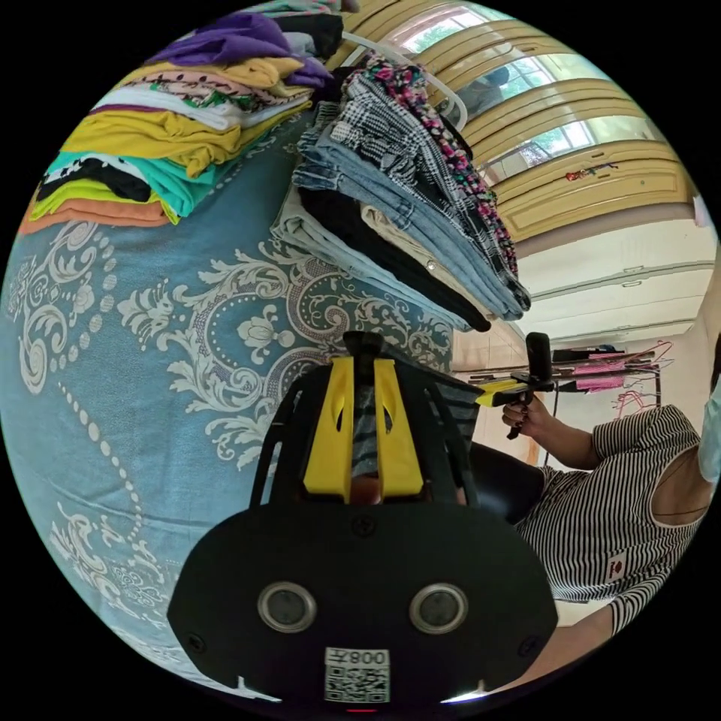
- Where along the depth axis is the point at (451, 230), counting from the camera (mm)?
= 180
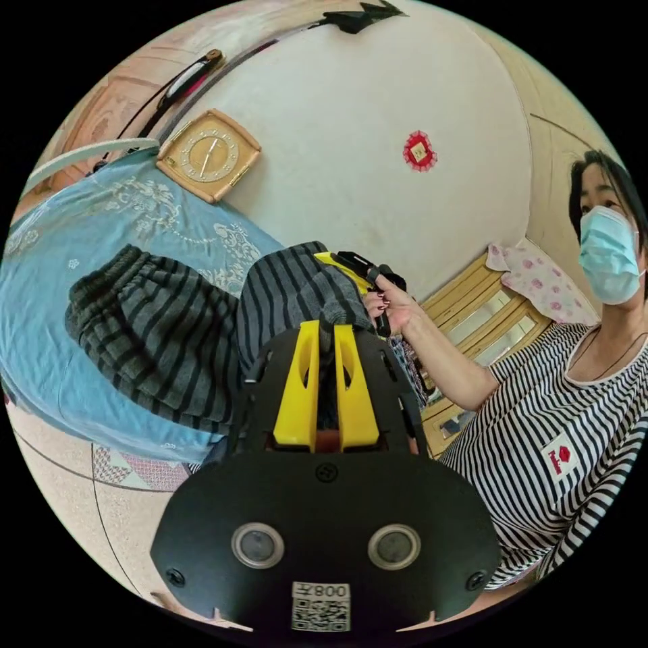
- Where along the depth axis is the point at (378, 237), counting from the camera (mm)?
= 1224
